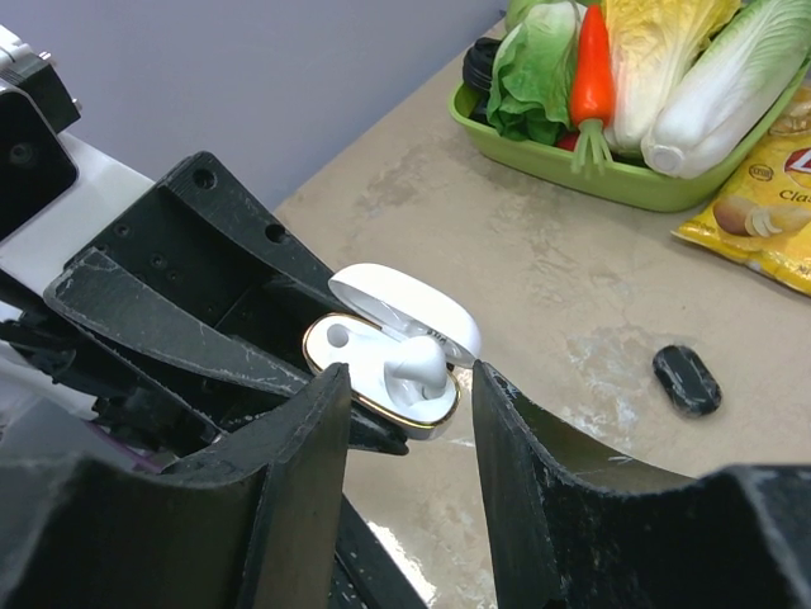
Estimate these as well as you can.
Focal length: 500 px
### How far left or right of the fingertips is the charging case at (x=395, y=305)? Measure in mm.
Left 4 millimeters.

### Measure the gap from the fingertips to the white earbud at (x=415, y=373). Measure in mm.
4 millimeters.

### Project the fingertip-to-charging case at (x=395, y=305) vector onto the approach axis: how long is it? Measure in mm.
15 millimeters.

